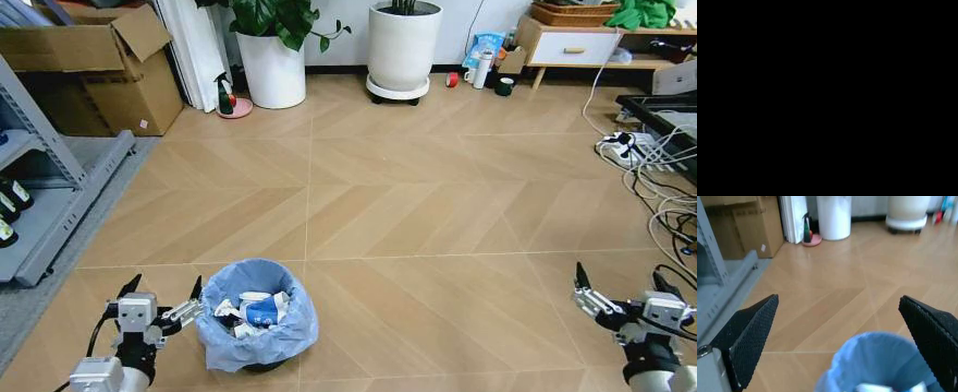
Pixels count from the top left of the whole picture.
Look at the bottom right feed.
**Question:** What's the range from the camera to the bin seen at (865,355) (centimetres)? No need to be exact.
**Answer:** 40 centimetres

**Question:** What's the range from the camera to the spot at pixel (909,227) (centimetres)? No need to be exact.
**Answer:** 149 centimetres

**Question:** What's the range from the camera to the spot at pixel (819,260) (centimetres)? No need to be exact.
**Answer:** 131 centimetres

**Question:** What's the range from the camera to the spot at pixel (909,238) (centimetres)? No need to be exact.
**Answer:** 148 centimetres

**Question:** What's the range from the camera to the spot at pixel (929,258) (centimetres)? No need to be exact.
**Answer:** 118 centimetres

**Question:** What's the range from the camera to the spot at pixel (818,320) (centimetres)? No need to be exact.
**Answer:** 81 centimetres

